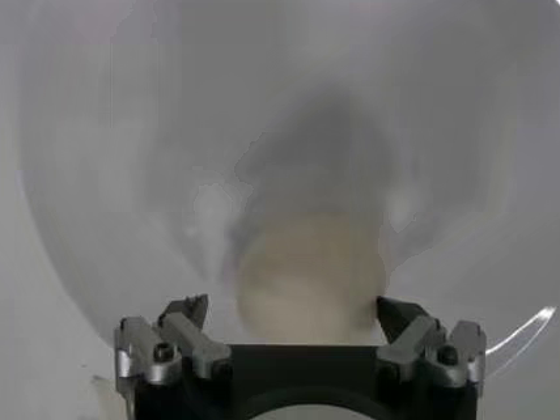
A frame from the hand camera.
For this image, determine the depth of the spot at pixel (151, 237).
Options: 5.1 in | 9.6 in
-> 9.6 in
distance camera the spot at pixel (148, 134)
Options: 3.2 in | 15.8 in | 5.4 in | 9.3 in
-> 9.3 in
what is distance between the spot at pixel (151, 237) and the spot at pixel (168, 162)
Options: 5.8 in | 3.2 in | 1.7 in
-> 1.7 in
Less than 7 in between the lens and the spot at pixel (267, 26)?
Options: Yes | No
-> No
